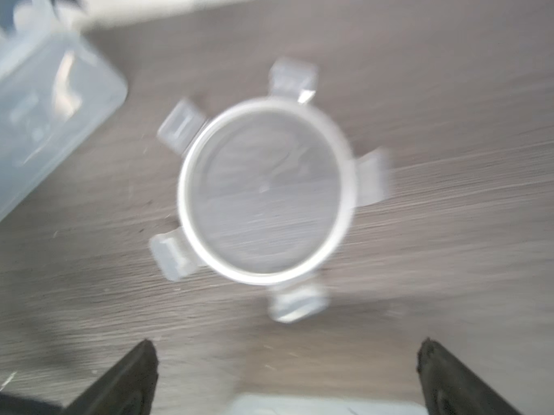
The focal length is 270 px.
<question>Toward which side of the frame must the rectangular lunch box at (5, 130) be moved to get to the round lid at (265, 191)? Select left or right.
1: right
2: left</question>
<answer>1</answer>
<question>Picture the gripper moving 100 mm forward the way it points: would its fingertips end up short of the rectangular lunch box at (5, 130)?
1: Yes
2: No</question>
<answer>1</answer>
